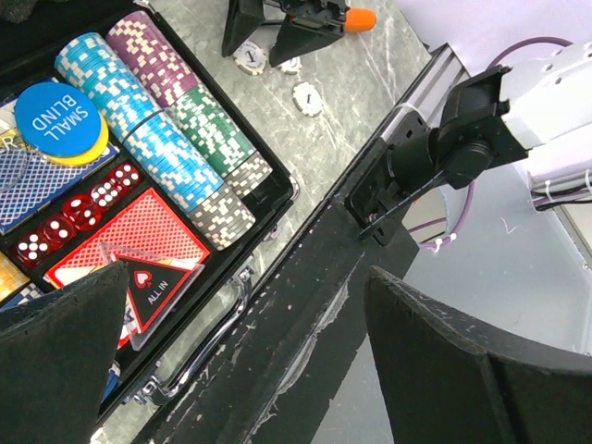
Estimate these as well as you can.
Q1. Say the depth of point x=118, y=108.
A: 7.7 centimeters B: 48.5 centimeters C: 14.2 centimeters D: 26.2 centimeters
A1. D

Q2. Camera-to-point x=197, y=93 range?
A: 29.7 centimeters B: 15.1 centimeters C: 58.4 centimeters
A2. A

Q3. distance camera point x=234, y=122
A: 31.7 centimeters B: 21.4 centimeters
A3. A

Q4. Say how far point x=326, y=423 is from point x=118, y=108.
A: 30.8 centimeters B: 4.6 centimeters C: 16.4 centimeters D: 8.7 centimeters
A4. A

Q5. If you measured straight from point x=234, y=122 to point x=314, y=161 with a ruler, what would you get?
A: 12.7 centimeters B: 25.4 centimeters C: 50.7 centimeters
A5. A

Q6. Can you estimate how far point x=465, y=134 is from point x=197, y=93?
A: 41.8 centimeters B: 124.2 centimeters C: 24.2 centimeters D: 72.1 centimeters
A6. C

Q7. depth of point x=326, y=423
A: 24.7 centimeters B: 17.2 centimeters C: 12.0 centimeters D: 35.3 centimeters
A7. D

Q8. how much behind point x=264, y=308 is point x=314, y=161
A: 1.7 centimeters B: 3.6 centimeters C: 7.8 centimeters
A8. C

